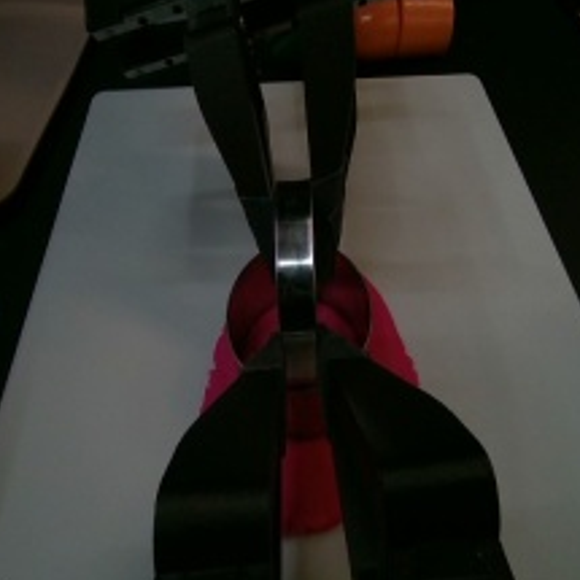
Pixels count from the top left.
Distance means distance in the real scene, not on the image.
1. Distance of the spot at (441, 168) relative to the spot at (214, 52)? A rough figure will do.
15 cm
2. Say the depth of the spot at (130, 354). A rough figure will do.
19 cm
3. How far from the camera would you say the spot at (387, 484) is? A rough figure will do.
7 cm
